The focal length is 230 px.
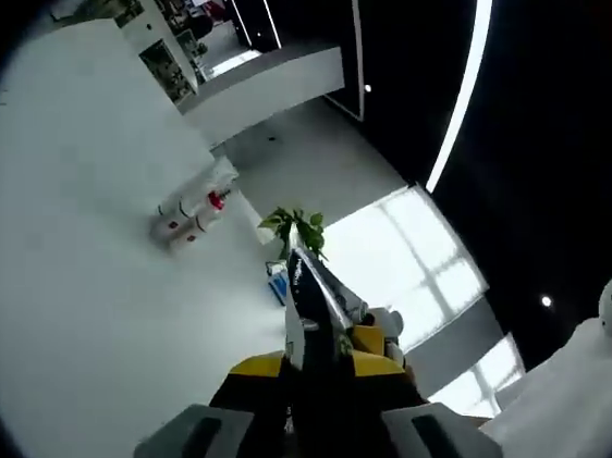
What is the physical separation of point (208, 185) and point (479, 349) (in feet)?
9.79

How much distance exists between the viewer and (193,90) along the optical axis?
1.81 meters

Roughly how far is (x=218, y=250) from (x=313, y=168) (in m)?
2.57

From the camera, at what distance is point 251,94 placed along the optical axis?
232.9cm

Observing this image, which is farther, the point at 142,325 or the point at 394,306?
the point at 394,306

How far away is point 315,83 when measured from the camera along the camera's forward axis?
2529 mm

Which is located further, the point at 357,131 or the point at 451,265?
the point at 357,131

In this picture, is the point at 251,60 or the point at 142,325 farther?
the point at 251,60

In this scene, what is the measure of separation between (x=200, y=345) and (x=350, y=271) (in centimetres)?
232.7

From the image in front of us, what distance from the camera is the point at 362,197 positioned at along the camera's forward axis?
2776 mm

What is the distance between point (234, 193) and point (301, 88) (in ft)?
6.70

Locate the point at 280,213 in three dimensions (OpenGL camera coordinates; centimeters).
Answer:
(-13.9, 8.3, -125.2)

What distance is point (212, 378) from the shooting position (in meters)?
0.28

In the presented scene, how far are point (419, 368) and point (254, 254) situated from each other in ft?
7.16

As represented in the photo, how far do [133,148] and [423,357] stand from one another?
9.009 feet

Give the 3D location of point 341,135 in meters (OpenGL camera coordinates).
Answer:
(0.508, 1.385, -3.172)

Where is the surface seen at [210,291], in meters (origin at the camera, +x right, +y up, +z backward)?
(-0.206, -0.130, -0.452)

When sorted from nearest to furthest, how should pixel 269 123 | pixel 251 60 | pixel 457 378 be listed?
pixel 457 378, pixel 251 60, pixel 269 123

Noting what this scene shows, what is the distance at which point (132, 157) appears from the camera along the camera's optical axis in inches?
14.27

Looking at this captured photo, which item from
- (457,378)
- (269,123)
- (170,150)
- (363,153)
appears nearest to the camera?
(170,150)

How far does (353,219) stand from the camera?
2752mm

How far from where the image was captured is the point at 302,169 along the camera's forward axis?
119.08 inches

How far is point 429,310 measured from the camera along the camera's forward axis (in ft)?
7.12
